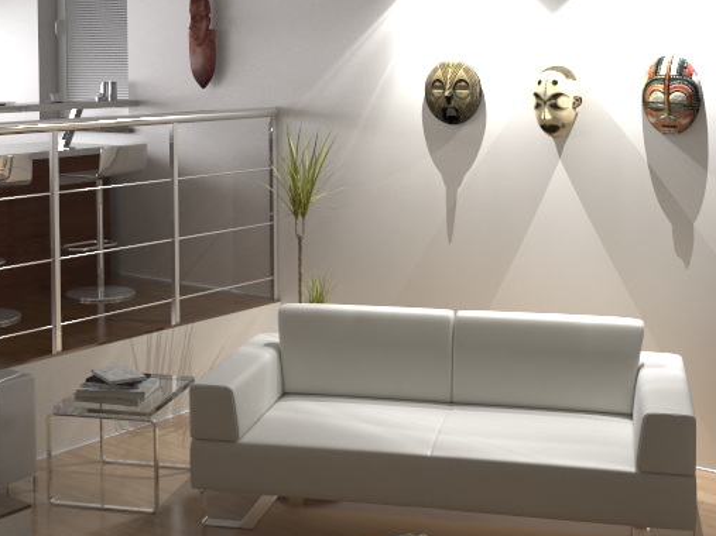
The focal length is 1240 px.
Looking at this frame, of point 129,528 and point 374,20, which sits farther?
point 374,20

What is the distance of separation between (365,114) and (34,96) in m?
2.65

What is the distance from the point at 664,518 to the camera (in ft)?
14.2

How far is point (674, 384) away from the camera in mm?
4612

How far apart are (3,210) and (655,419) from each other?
13.0 feet

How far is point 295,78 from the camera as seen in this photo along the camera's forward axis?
21.4 ft

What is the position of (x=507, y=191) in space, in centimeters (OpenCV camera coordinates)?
(70, -37, 586)

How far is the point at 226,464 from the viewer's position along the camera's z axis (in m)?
4.61

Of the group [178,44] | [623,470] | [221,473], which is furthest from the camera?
[178,44]

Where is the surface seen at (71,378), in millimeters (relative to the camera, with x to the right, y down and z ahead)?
(-1303, 499, 5663)

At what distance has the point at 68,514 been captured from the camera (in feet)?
16.1

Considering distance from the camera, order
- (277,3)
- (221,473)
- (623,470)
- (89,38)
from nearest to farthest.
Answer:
(623,470)
(221,473)
(277,3)
(89,38)

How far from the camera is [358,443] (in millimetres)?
4544

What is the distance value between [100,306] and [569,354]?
108 inches

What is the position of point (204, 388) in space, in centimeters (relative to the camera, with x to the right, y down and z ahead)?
(-56, 43, 458)

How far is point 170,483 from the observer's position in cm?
527

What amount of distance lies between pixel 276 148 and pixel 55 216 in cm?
154

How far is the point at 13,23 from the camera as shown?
7.88m

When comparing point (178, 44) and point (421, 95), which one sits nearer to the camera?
point (421, 95)

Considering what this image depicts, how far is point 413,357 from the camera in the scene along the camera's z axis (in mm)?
5045

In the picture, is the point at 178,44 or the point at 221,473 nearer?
the point at 221,473

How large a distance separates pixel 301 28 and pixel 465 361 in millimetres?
2296

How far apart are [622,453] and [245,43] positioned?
3.30 metres
